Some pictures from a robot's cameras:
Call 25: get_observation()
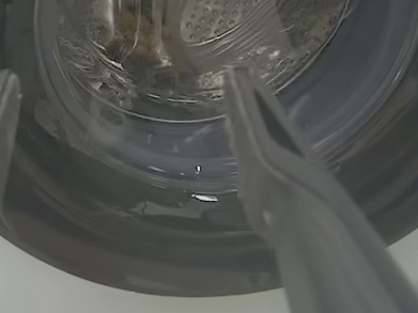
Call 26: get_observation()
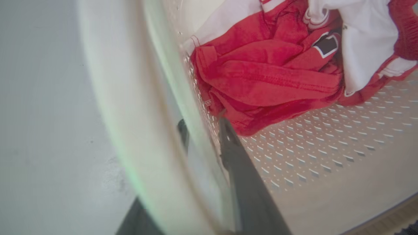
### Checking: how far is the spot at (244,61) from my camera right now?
17.1cm

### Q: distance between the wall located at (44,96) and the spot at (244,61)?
25.2cm

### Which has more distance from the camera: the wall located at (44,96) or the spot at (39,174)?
the spot at (39,174)

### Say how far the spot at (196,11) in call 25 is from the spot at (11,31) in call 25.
15.8cm

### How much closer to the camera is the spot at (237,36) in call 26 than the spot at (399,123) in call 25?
28.8cm

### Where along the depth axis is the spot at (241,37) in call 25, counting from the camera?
46.7cm

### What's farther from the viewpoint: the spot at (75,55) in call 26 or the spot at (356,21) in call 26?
the spot at (75,55) in call 26

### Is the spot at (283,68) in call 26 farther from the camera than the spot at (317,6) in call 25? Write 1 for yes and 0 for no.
0

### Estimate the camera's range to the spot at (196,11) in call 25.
44.0cm

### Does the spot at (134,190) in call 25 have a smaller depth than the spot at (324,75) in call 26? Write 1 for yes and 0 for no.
0

